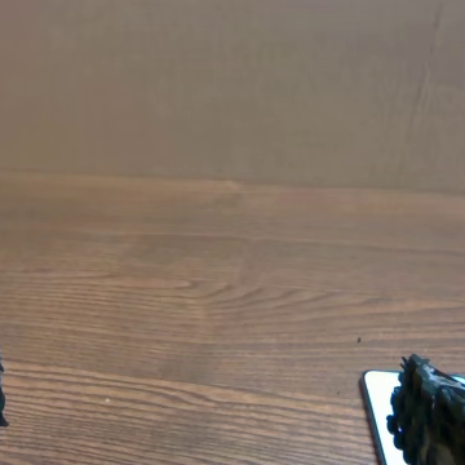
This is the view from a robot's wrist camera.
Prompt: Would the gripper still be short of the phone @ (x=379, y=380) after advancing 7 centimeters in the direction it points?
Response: Yes.

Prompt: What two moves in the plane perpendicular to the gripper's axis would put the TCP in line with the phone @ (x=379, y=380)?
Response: Move 12.5 centimeters to the right and 15.2 centimeters down.

